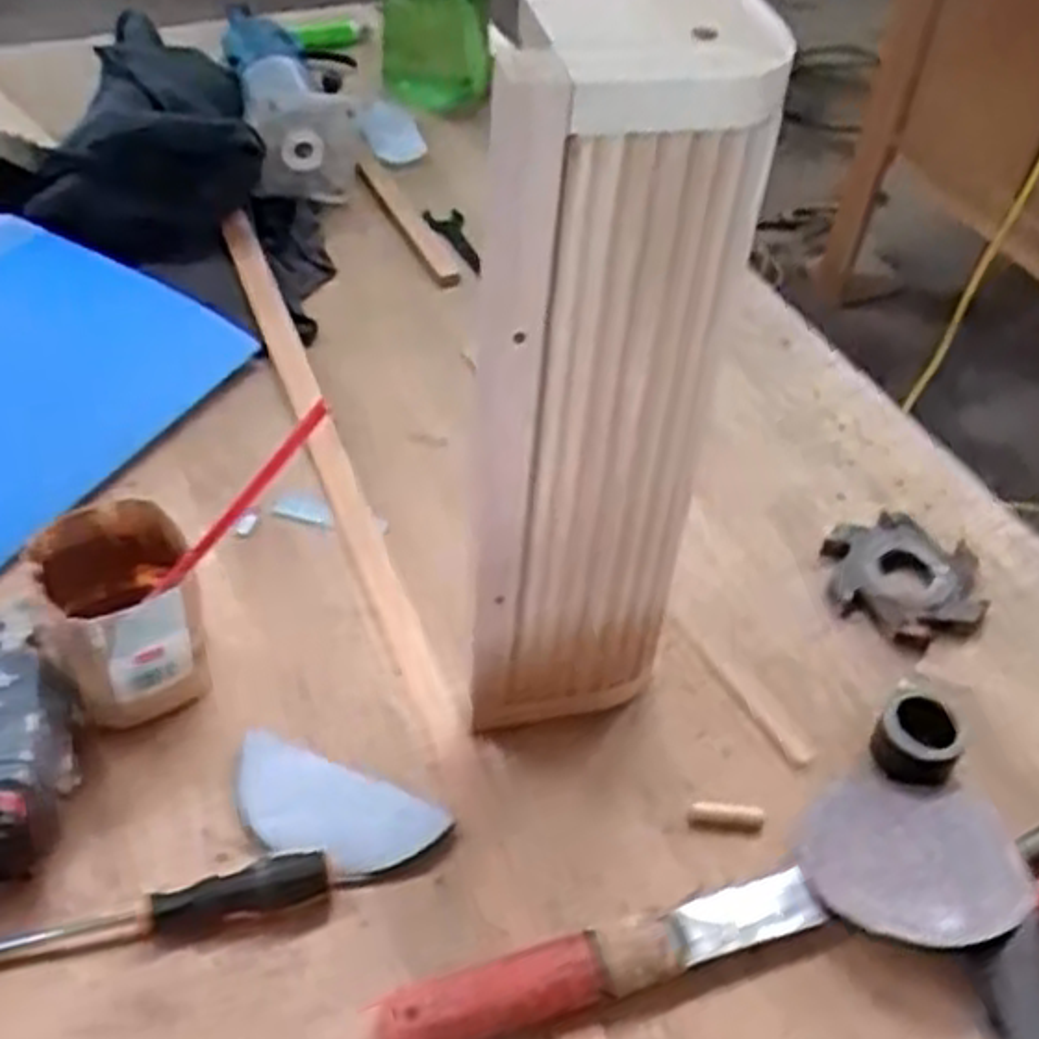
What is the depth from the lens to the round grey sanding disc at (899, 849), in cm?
61.4
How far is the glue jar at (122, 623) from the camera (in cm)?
63.7
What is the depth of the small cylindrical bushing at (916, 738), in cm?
66.6
